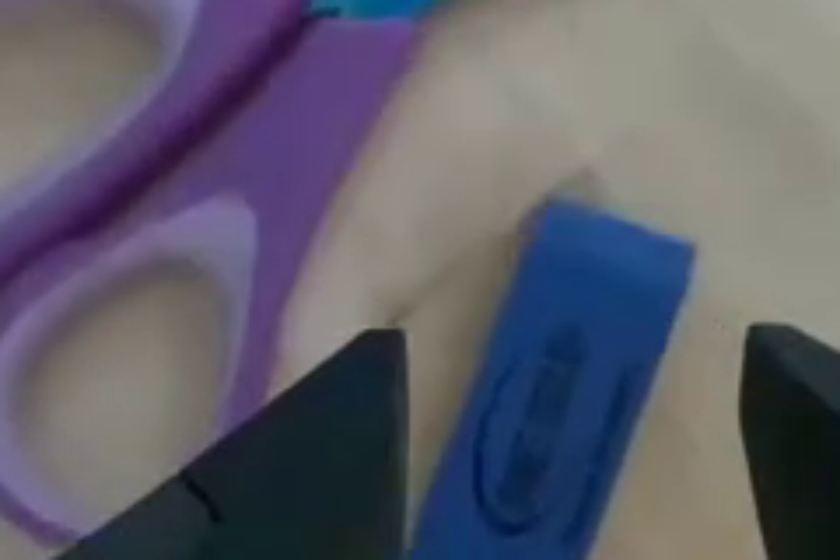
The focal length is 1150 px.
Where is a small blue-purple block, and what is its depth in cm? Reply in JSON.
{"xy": [551, 442], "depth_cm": 13.3}
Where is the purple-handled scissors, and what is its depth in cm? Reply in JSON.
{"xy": [183, 131], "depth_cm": 13.7}
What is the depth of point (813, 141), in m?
0.145
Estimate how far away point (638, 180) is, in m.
0.144
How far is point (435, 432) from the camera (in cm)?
13.8
